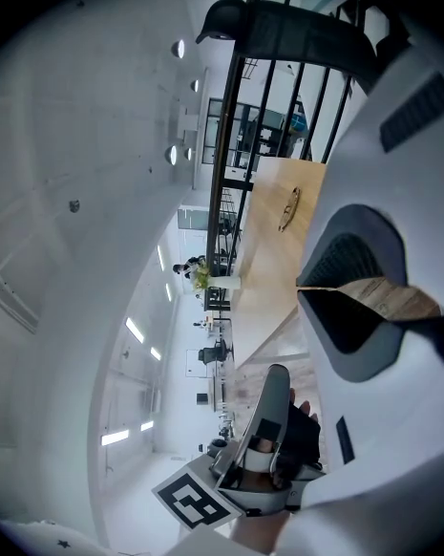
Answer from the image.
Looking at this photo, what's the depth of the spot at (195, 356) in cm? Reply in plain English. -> Depth: 550 centimeters.
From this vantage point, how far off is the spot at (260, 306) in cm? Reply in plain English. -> Looks like 63 centimeters.
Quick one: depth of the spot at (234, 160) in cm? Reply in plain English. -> Its depth is about 555 centimeters.
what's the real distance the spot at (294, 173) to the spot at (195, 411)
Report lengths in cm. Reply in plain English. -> I'd say 691 centimeters.
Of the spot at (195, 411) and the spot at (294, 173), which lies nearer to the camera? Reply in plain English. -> The spot at (294, 173) is the nearer one.
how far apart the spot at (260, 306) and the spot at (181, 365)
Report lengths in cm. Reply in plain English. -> My estimate is 617 centimeters.
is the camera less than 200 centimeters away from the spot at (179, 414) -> no
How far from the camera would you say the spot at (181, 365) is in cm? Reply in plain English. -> Around 533 centimeters.
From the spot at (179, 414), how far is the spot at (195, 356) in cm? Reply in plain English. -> Somewhere around 249 centimeters.
